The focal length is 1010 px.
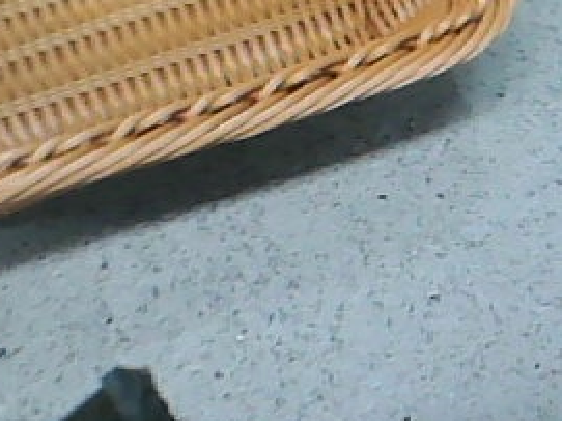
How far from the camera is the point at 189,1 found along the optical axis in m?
0.372

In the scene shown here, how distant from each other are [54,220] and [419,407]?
13.8 cm

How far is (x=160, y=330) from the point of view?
1.088ft

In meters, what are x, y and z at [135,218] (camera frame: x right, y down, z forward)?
(-0.048, 0.003, 0.351)

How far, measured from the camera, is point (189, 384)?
12.70 inches

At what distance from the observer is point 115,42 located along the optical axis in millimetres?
367

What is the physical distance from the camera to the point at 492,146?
35.0cm

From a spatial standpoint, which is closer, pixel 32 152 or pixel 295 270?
pixel 32 152

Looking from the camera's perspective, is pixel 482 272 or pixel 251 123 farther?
pixel 482 272

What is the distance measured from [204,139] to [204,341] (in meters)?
0.075

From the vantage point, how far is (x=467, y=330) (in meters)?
0.321

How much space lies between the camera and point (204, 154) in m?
0.358

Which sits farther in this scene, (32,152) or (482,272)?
(482,272)

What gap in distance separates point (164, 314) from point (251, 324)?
0.028 metres

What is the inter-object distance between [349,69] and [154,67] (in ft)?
0.312

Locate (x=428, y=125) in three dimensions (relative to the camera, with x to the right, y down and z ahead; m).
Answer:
(0.052, -0.030, 0.356)

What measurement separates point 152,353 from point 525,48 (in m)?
0.171

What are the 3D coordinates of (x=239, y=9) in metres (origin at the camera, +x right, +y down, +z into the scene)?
(-0.014, -0.072, 0.369)

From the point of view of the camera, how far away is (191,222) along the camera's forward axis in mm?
348

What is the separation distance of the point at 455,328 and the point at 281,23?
0.125 metres

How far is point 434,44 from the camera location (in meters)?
0.292
